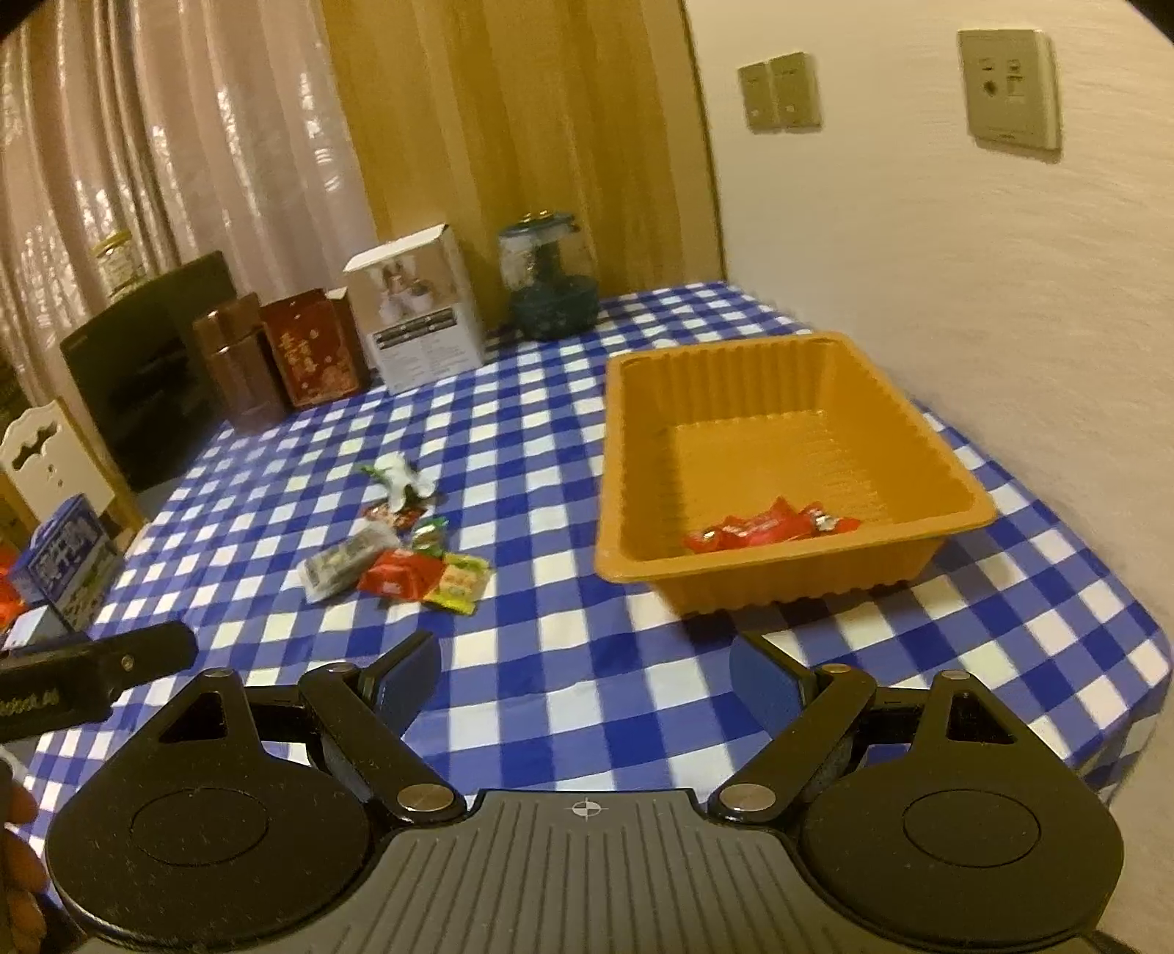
Input: How much jaw opening does the red snack packet at (401, 574) require?
[a] 3.4 cm
[b] 6.3 cm
[c] 21.7 cm
[d] 11.7 cm
Output: a
Input: Please tell me the depth of the red snack packet at (401, 574) as seen from the camera.
[a] 35.3 cm
[b] 57.3 cm
[c] 93.0 cm
Output: a
Input: If I drew a straight line from the orange plastic tray at (723, 428) to the white product box at (413, 306), how long would it be?
[a] 174.3 cm
[b] 84.7 cm
[c] 41.2 cm
Output: c
Input: Give me the depth of the white product box at (413, 306).
[a] 62.4 cm
[b] 100.8 cm
Output: a
